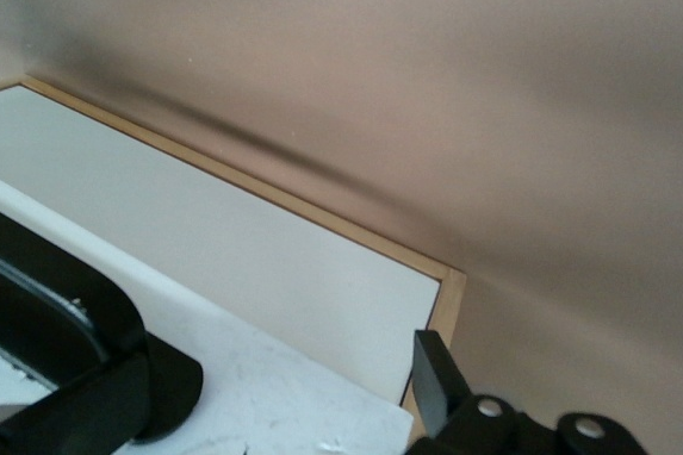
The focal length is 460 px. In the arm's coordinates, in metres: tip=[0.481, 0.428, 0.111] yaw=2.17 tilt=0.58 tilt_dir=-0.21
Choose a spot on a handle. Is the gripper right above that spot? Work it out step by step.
Handle: pixel (36, 288)
Where the gripper would land: (379, 189)
Error right in the image ~ -0.054 m
Error up in the image ~ 0.039 m (measured parallel to the ground, though from here the point appears below the landing spot)
Image right, in the arm's axes = (cos(yaw), sin(yaw)) = (cos(2.17), sin(2.17)) = (-0.564, 0.826)
Image up, in the arm's axes = (-sin(yaw), cos(yaw)) = (-0.826, -0.564)
Move = error right * image right + error up * image up = -0.054 * (-0.564, 0.826) + 0.039 * (-0.826, -0.564) = (-0.002, -0.067) m
New position = tip + move = (0.481, 0.428) + (-0.002, -0.067) = (0.479, 0.361) m
Distance to move = sqrt((-0.002)**2 + (-0.067)**2) = 0.067 m
Lined up (within 0.02 m)? 0.067 >= 0.02, so no
